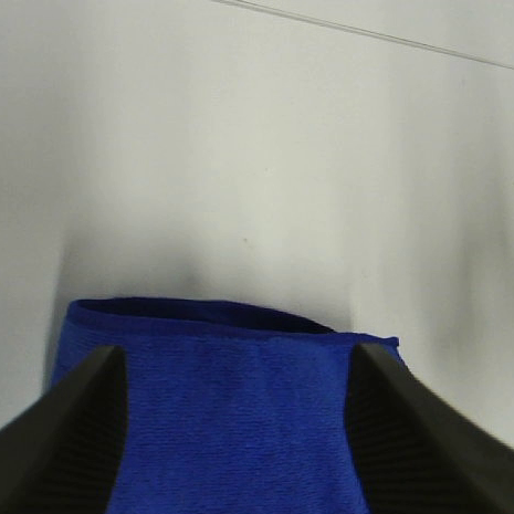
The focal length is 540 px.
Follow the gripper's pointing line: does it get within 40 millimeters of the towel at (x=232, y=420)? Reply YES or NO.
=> NO.
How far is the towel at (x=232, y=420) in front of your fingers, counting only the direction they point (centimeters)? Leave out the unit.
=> 8.2
